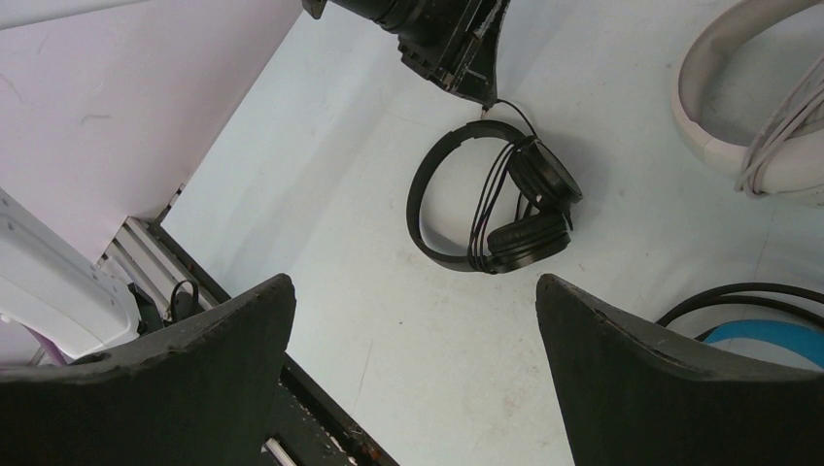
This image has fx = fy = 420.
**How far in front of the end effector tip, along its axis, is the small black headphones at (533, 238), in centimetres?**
13 centimetres

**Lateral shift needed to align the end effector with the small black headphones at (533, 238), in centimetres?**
10 centimetres to the right

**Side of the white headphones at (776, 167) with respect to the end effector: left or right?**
Right

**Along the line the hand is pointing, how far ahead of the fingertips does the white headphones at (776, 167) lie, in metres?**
0.13 metres

